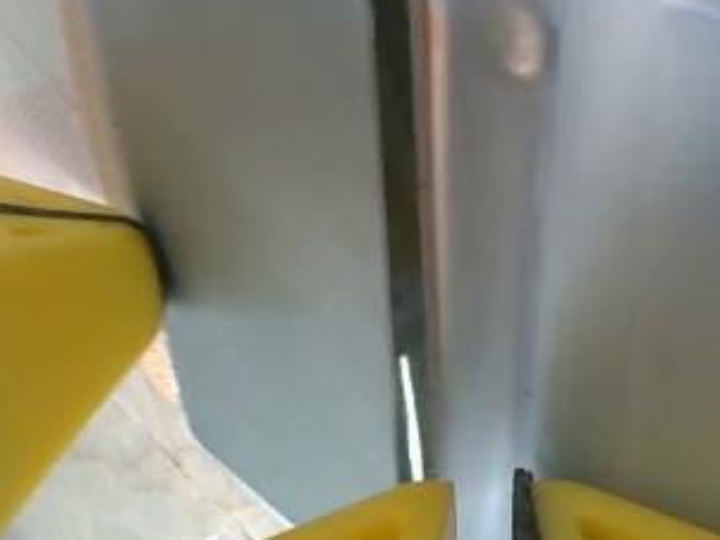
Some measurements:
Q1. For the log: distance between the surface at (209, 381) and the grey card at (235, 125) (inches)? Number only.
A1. 2.0

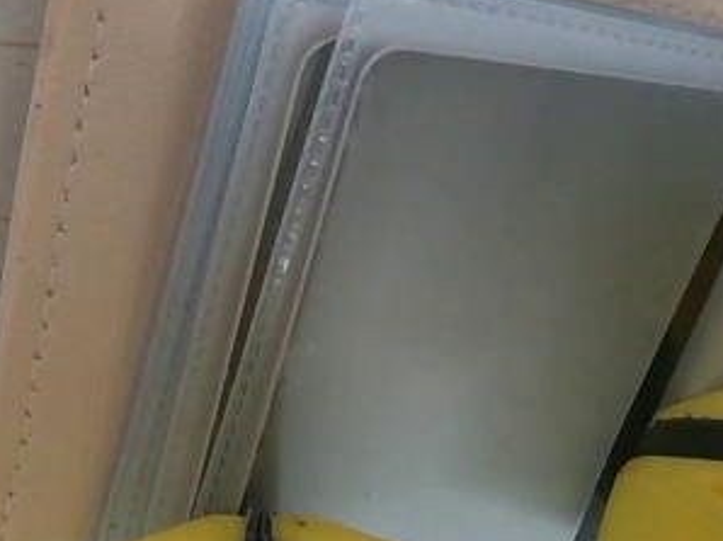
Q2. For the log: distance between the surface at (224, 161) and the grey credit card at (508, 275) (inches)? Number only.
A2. 1.5

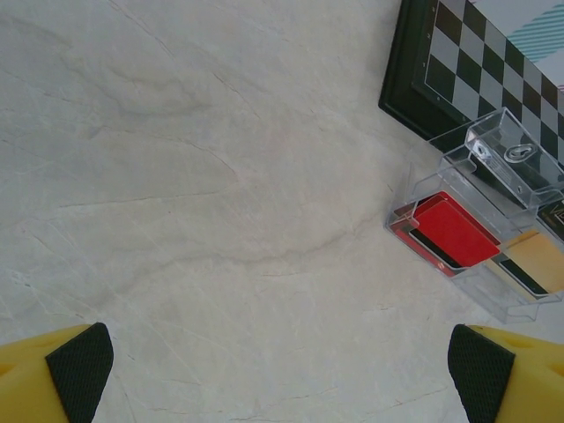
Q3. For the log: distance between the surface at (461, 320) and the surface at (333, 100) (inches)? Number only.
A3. 10.1

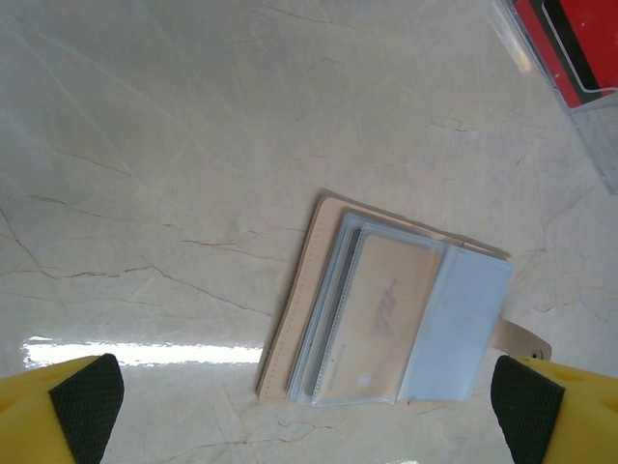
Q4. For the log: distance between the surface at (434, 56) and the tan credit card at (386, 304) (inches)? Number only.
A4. 5.1

